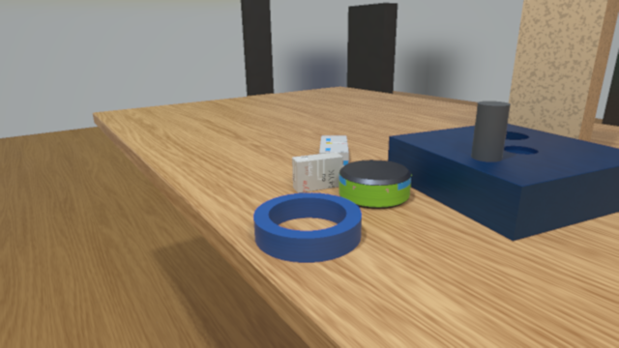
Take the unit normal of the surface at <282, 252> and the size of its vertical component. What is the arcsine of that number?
~0°

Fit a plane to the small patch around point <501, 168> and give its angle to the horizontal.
~0°

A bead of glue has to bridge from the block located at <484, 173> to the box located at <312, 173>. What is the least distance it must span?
~77 mm

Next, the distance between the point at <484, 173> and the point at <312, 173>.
~198 mm

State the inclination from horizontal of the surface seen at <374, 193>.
~90°

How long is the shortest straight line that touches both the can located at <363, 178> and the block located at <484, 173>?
~16 mm

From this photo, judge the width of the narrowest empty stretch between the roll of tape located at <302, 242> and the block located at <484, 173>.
~118 mm

